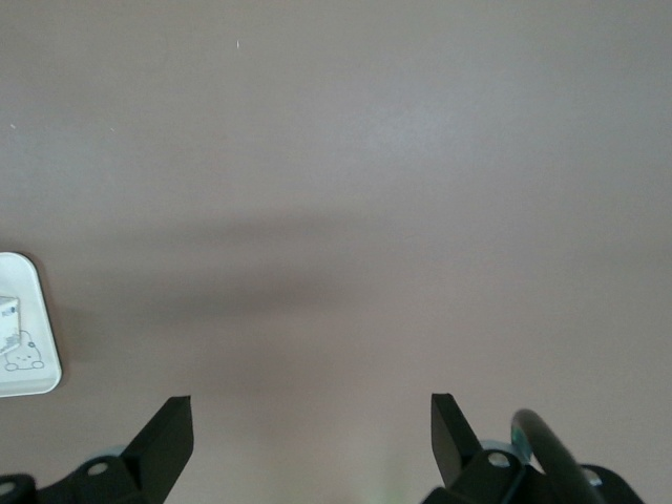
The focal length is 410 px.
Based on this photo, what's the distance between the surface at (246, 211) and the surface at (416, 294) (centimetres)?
26.7 centimetres
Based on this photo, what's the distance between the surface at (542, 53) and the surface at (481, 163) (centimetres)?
15.6 centimetres
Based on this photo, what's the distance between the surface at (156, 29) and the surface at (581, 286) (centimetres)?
67.5 centimetres
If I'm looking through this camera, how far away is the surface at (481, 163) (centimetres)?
54.6 centimetres
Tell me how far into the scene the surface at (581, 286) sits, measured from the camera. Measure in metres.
0.578 metres
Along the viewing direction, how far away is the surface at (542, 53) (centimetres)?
51.7 centimetres
